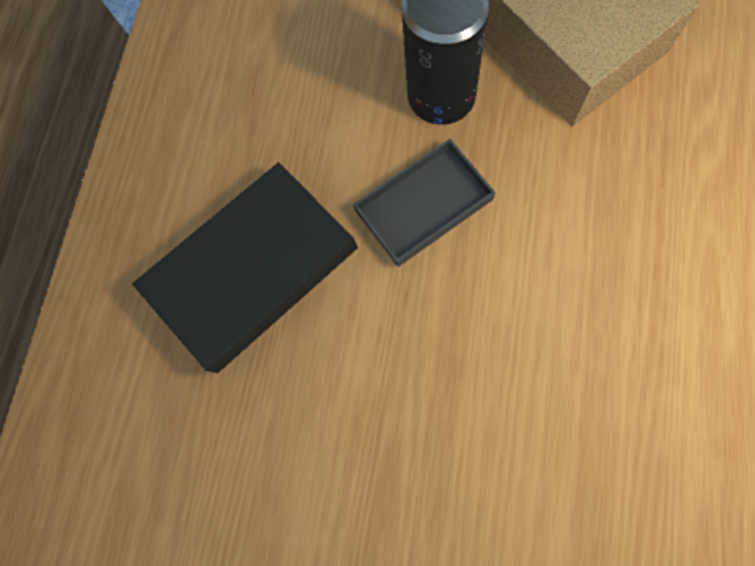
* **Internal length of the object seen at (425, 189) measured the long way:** 103 millimeters
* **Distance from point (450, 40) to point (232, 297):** 266 millimeters
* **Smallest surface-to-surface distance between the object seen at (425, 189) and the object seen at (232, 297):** 18 millimeters
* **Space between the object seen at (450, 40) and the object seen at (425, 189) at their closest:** 21 millimeters
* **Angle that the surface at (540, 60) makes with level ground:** 90 degrees
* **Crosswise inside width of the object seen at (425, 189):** 62 millimeters
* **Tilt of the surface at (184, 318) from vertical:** 90 degrees
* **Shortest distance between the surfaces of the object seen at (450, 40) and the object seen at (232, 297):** 128 millimeters
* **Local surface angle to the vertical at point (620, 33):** 90 degrees
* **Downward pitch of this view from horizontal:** 75 degrees
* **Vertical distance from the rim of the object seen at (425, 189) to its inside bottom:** 13 millimeters
